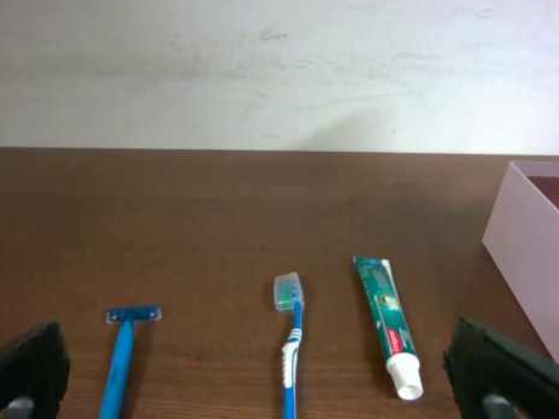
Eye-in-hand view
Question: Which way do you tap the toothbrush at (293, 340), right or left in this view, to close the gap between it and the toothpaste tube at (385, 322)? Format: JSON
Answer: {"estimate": "right"}

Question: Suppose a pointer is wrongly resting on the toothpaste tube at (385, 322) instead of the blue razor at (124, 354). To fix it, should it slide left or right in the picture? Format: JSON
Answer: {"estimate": "left"}

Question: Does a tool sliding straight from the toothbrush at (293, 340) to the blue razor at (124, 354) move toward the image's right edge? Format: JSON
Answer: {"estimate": "no"}

